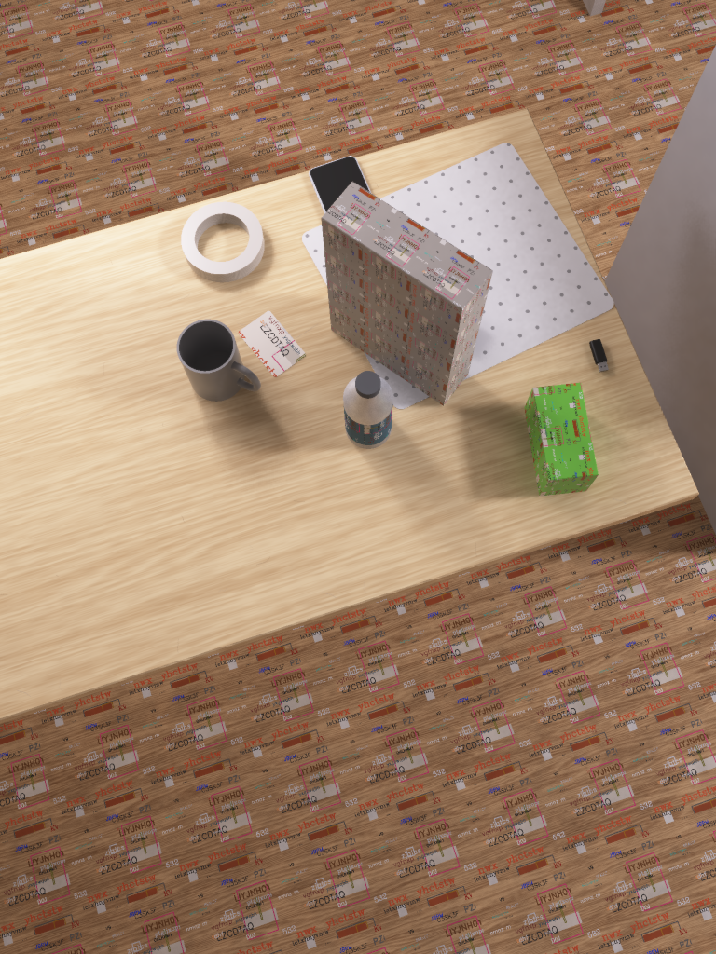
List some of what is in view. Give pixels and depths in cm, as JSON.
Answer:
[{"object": "mug", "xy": [210, 354], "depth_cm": 132.1}]

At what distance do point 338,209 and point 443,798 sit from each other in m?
1.204

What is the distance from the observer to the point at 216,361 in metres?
1.318

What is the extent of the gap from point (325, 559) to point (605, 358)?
18.13 inches

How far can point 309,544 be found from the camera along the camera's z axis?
124.6 cm

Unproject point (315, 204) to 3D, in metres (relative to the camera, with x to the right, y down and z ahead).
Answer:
(-0.060, -0.389, 1.392)

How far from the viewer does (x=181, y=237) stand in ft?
4.435

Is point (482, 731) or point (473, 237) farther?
point (482, 731)

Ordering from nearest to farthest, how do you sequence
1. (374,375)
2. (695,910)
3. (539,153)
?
(374,375)
(539,153)
(695,910)

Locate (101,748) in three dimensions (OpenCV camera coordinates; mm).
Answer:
(-494, 523, 1879)

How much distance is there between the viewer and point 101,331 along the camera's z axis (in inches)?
52.66

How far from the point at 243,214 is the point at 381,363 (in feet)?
0.952

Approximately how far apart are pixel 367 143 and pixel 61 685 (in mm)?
1539

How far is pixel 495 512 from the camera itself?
1.255 m

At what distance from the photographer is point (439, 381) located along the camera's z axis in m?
1.235

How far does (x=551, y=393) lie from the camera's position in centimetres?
122.5

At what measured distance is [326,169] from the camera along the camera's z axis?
139.8cm

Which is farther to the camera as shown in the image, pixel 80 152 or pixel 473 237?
pixel 80 152
